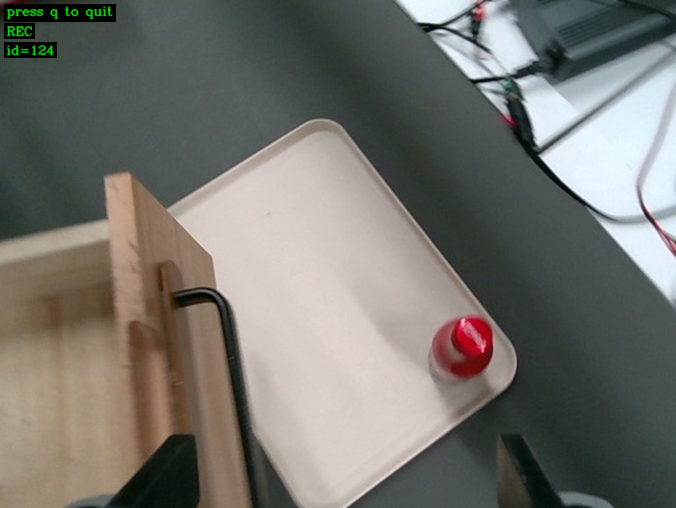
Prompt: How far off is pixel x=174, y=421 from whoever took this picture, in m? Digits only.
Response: 0.258

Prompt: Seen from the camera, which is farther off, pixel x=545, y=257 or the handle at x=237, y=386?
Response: pixel x=545, y=257

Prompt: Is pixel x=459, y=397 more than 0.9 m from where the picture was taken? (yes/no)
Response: no

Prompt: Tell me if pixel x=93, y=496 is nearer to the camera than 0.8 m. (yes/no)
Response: yes

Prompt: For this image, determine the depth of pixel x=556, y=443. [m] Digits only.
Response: 0.497

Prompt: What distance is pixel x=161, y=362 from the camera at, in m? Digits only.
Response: 0.268

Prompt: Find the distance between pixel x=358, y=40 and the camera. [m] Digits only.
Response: 0.665

